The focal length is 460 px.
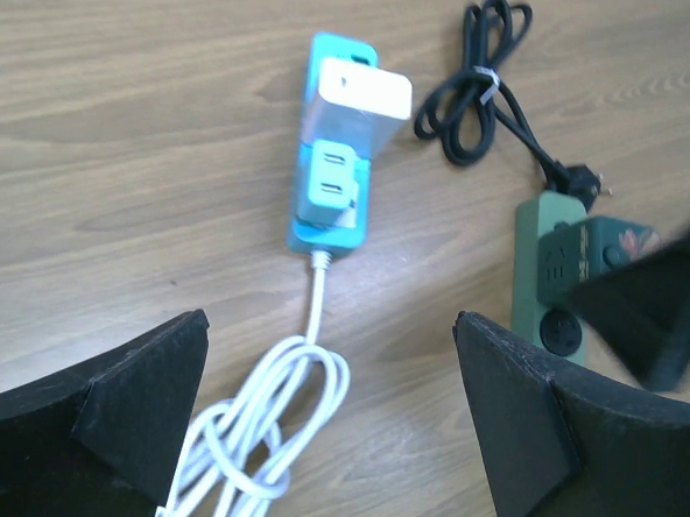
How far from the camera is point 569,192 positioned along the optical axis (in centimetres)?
37.4

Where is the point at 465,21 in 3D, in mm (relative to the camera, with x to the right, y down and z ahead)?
(100, -196, 379)

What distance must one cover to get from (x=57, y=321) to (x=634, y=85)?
54.2 centimetres

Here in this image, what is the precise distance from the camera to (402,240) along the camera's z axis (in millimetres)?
349

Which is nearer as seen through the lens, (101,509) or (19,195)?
(101,509)

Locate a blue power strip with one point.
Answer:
(346, 234)

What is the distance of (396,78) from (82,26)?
224 mm

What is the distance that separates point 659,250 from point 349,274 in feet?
0.626

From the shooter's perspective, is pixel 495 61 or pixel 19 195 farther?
pixel 495 61

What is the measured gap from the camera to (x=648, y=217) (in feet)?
1.386

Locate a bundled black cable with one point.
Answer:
(477, 83)

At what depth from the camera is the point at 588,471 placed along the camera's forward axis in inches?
2.70

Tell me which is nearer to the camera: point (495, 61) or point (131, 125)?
point (131, 125)

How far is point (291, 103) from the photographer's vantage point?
0.349 meters

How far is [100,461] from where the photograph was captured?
3.45 inches

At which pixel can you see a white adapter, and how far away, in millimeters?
(360, 96), 265 millimeters

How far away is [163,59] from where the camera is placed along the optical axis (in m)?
0.329

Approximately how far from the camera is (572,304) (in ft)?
0.803

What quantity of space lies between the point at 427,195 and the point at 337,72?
13.3 cm

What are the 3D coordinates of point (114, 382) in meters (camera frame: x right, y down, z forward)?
(-0.048, 0.026, 0.093)
